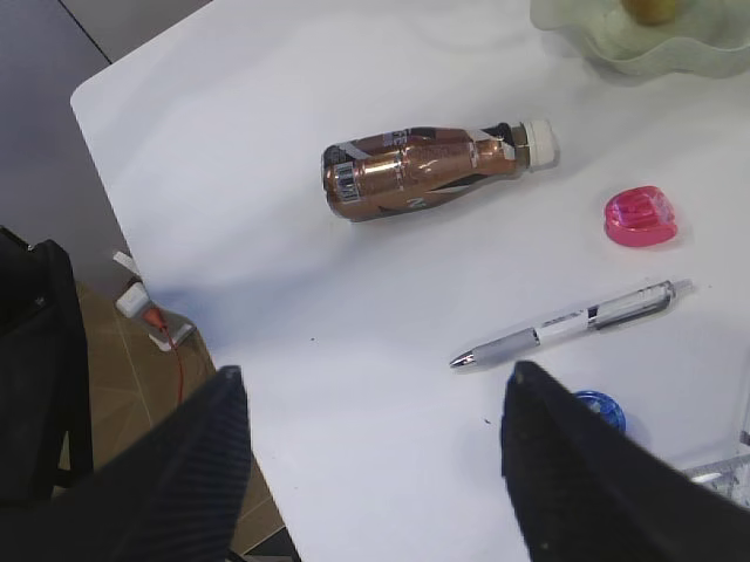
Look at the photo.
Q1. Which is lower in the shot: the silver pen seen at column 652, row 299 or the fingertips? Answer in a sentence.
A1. In the shot, the fingertips appear lower than the silver pen seen at column 652, row 299.

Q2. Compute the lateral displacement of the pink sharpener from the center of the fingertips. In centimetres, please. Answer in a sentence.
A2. Seen from the wrist camera, the pink sharpener is offset from the fingertips by 17.4 cm to the right.

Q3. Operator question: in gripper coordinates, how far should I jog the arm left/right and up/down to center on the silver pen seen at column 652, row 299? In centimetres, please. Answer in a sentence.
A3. The gripper should go 16.9 cm to the right and 8.9 cm down.

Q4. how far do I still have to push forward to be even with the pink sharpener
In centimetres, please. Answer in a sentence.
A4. Measured along the approach axis, the fingertips are short of the pink sharpener by 23.9 cm.

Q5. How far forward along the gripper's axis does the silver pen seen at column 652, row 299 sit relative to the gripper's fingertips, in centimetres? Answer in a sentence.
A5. The fingertips would draw level with the silver pen after a forward move of 19.6 cm.

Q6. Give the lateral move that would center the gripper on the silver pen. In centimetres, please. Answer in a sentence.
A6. Laterally, the silver pen lies away from the gripper tips by 16.9 cm to the right.

